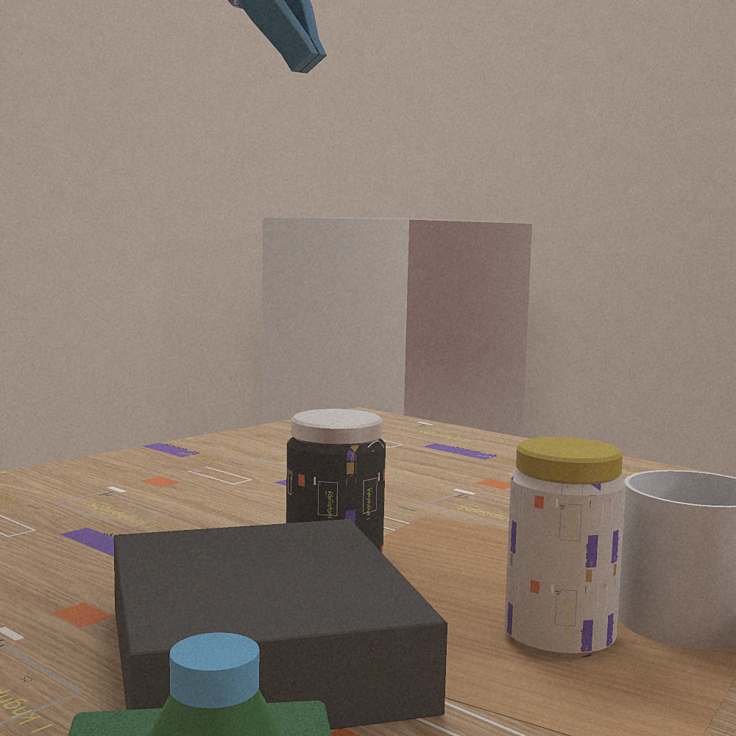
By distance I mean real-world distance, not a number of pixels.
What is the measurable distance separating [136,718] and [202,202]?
8.821 feet

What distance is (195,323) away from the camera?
305.1cm

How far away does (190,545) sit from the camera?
0.602m

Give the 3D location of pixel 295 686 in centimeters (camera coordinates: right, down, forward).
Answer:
(-3.5, 15.4, 47.4)

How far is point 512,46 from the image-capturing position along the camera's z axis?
2.997m

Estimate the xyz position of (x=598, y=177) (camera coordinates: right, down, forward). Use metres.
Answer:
(0.725, -0.598, 3.073)

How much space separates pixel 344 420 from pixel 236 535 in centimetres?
13.0

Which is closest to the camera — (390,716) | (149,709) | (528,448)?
(149,709)

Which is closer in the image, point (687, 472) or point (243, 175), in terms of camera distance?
point (687, 472)

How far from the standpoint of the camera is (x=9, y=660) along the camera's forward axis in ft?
1.813

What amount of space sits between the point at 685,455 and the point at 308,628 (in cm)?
295.2

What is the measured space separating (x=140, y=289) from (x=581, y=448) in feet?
8.527

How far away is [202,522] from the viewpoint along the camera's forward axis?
81.5cm

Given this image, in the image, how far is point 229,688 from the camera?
1.047 ft

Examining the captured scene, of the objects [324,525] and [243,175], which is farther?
[243,175]

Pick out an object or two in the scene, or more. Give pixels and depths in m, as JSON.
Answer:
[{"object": "box", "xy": [295, 614], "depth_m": 0.498}]

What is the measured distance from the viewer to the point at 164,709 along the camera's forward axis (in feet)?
1.081

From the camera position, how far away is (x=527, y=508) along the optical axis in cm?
56.5
